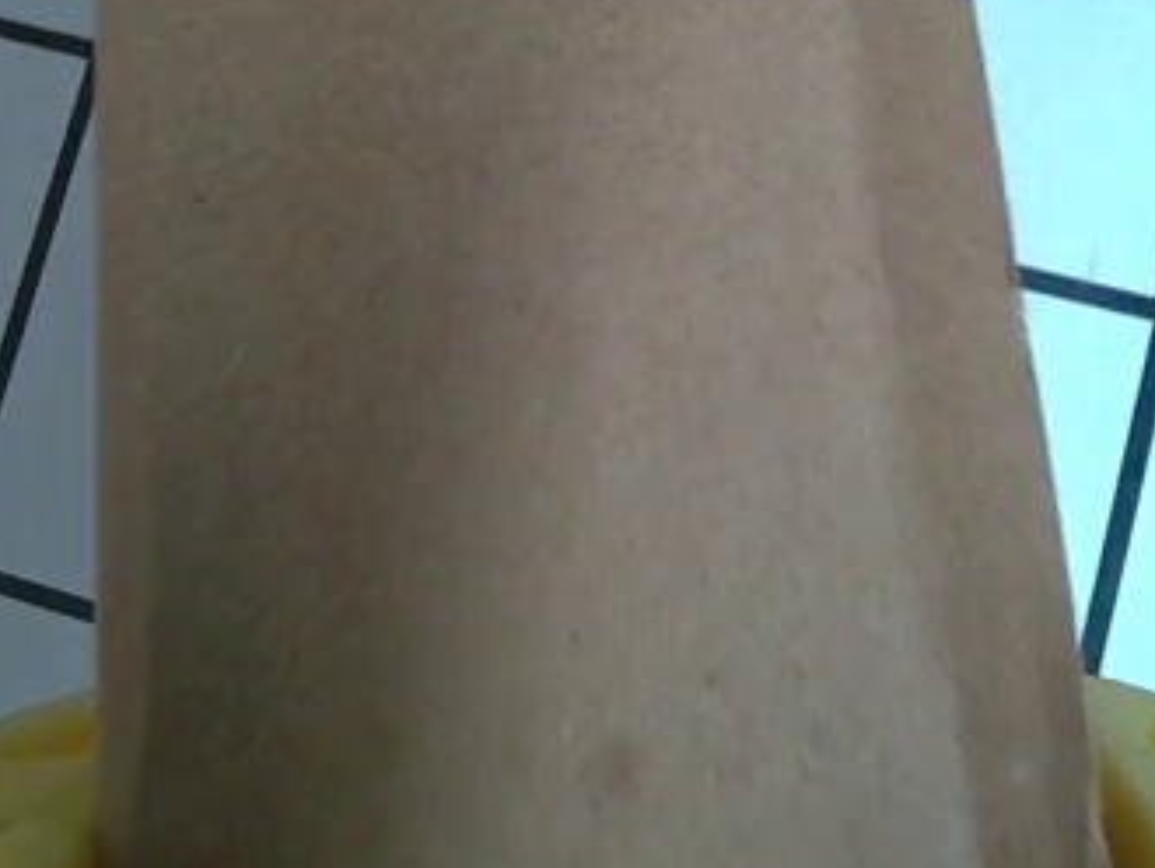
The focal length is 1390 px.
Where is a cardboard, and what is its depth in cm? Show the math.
Location: (593, 677)
Opposite edges: (103, 232), (1006, 228)
Size in pixels = √((1006 - 103)² + (232 - 228)²) = 903 px
Real size ≈ 5.0 cm
Distance = focal length · real size / size in pixels = 1390 · 5.0 / 903 = 7.7 cm
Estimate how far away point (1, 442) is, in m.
0.255
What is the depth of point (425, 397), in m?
0.074
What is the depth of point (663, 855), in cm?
6.8
